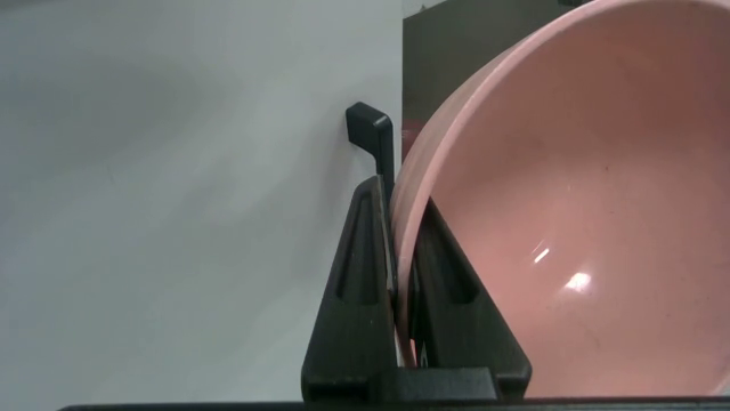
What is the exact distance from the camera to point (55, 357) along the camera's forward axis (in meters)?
0.113

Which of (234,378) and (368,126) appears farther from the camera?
(234,378)

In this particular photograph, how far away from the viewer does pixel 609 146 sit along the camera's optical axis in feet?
0.445

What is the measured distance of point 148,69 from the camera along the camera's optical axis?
0.092 meters

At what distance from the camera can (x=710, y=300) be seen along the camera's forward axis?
14.0 centimetres

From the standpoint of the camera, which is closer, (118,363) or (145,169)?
(145,169)

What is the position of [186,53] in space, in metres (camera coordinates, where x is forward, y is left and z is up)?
(0.096, 0.046, 0.041)

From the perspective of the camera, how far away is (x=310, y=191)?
0.166 metres

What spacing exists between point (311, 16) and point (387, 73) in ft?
0.176

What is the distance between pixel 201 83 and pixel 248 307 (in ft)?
0.356

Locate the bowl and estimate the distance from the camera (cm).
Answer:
(570,217), 14.8 cm

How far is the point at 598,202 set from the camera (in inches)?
5.77

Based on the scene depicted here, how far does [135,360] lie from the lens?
0.139 metres

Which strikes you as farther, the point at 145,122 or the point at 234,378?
the point at 234,378

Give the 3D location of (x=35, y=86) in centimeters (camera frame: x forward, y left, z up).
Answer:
(7.7, 6.9, 2.6)

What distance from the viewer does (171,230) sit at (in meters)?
0.121

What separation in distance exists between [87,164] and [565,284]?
16.8 centimetres

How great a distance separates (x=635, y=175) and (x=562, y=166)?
2.9cm
